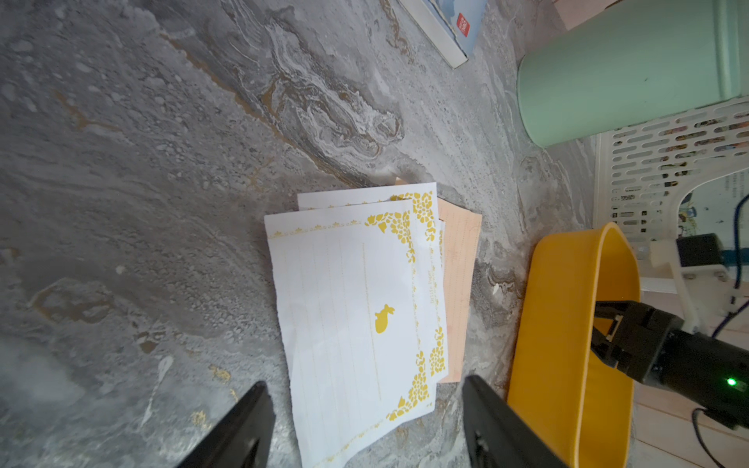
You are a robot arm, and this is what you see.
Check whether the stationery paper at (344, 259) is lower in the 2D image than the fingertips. No.
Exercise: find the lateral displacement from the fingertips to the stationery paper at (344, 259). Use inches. From here, 0.6in left.
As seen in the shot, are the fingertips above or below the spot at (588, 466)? The fingertips appear above the spot at (588, 466) in the shot.
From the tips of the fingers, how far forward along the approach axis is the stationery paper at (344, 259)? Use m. 0.074m from the fingertips.
